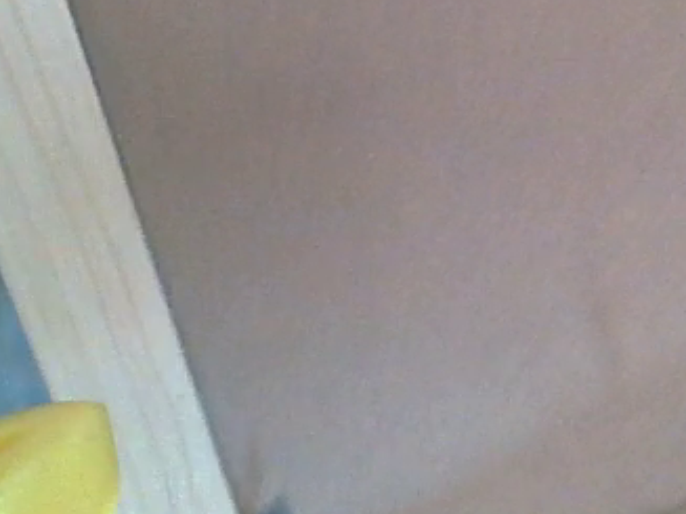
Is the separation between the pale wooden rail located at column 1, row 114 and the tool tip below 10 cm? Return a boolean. True
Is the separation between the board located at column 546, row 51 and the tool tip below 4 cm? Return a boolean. False
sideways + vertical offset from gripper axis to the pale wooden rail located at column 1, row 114 5.9 cm left, then 2.4 cm up
